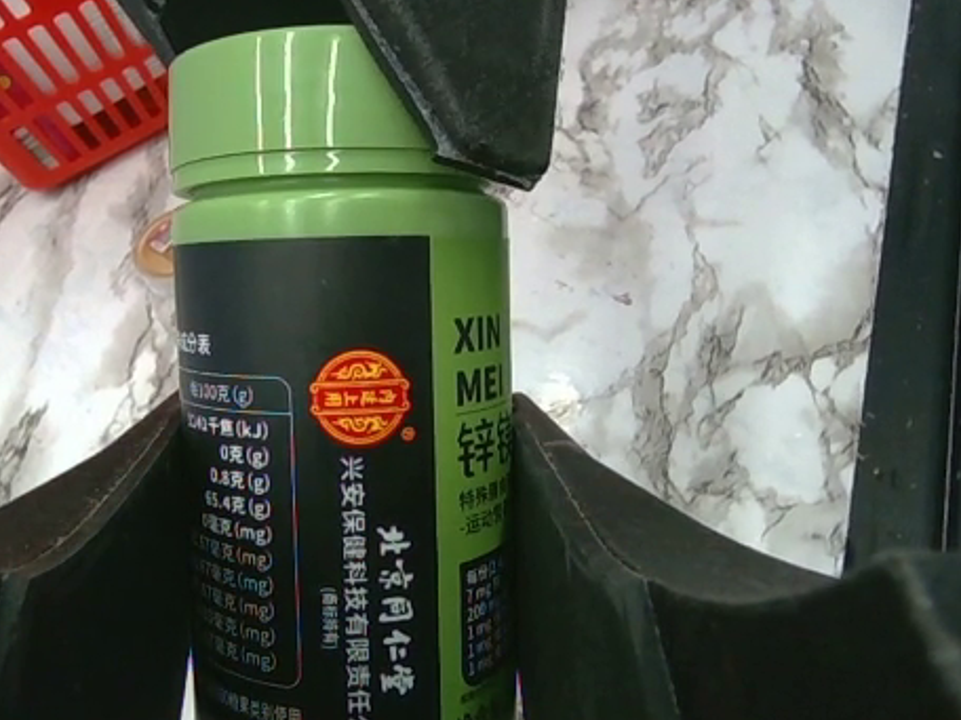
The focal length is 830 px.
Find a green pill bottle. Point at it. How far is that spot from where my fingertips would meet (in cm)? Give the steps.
Where the fingertips would meet: pixel (358, 415), depth ≈ 14.9 cm
Green pill bottle: pixel (342, 260), depth ≈ 10.1 cm
Ahead = object depth − fingertip depth = 10.1 − 14.9 = -4.8 cm
Right of the fingertips ≈ 0.0 cm
Down from the fingertips ≈ -2.5 cm
Total distance = √(ahead² + right² + down²) = √((-4.8)² + 0.0² + (-2.5)²) = 5.4 cm
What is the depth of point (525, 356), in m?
0.39
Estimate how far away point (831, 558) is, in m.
0.32
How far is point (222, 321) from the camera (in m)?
0.10
